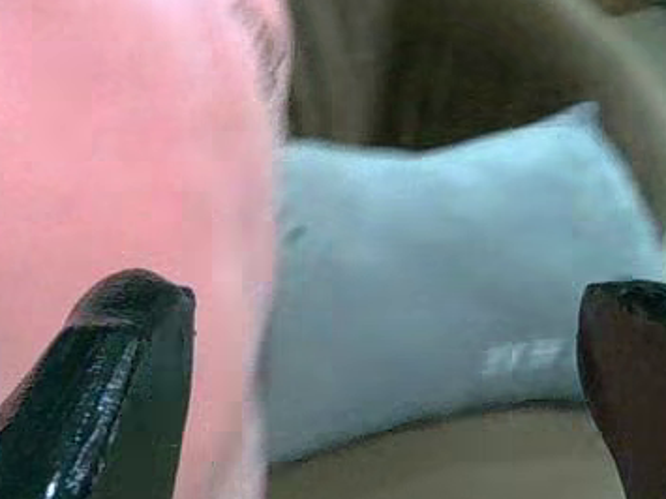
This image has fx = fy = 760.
the spot at pixel (655,197) or the grey pillow located at (445,271) in front: The grey pillow located at (445,271)
the spot at pixel (319,454) depth estimate: 52cm
the spot at pixel (424,361) camera range: 52cm
viewer distance to the spot at pixel (599,347): 10cm
